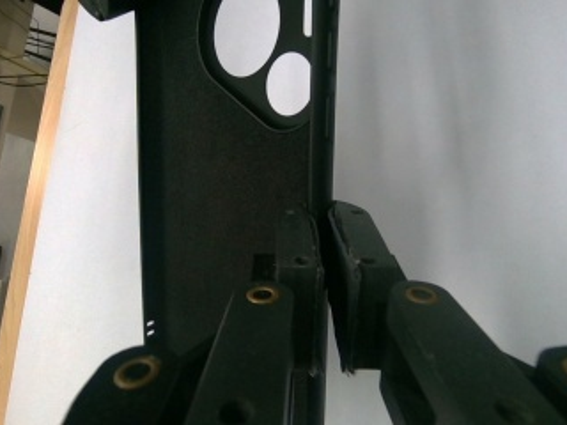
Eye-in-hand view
What's the z-distance of the surface at (13,362) from the camera? Answer: 388 mm.
How distant is the surface at (13,362) from the surface at (358,231)? Answer: 445 mm.
In terms of depth, which comes first from the camera: the surface at (190,71) or the surface at (369,20)? Answer: The surface at (190,71).
What is the depth value of the surface at (98,239)? Answer: 318 mm.
Which lies at the greater depth: the surface at (341,27) or the surface at (358,231)? Answer: The surface at (341,27).
How far is the surface at (381,332) from me, looking through this camera? Answer: 76 mm.
